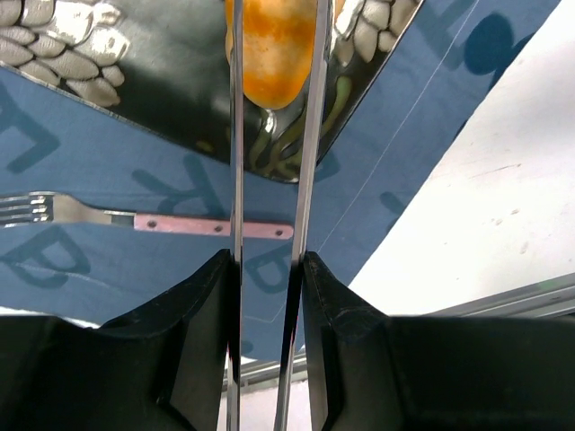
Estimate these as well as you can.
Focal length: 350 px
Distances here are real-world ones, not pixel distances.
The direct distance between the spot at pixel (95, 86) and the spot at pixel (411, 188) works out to 22.1 cm.
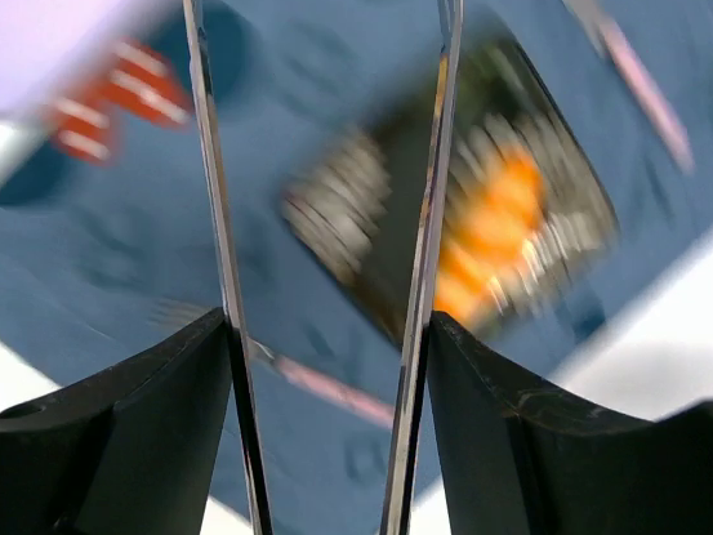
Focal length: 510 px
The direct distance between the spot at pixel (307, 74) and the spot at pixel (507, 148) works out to 14.8 cm.
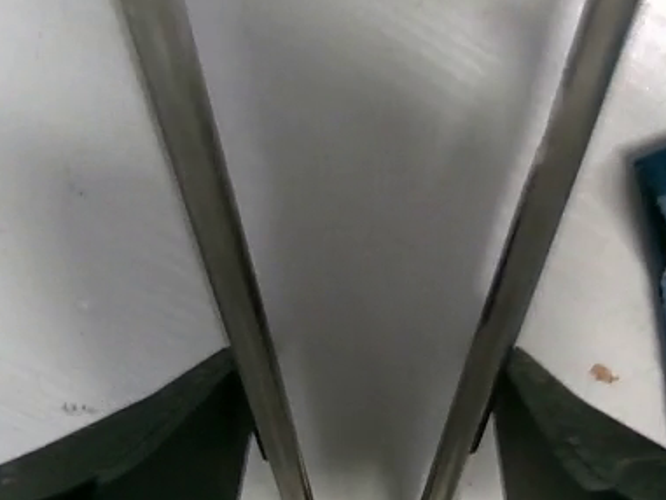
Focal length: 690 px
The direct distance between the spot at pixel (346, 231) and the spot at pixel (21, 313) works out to 7.3 cm.
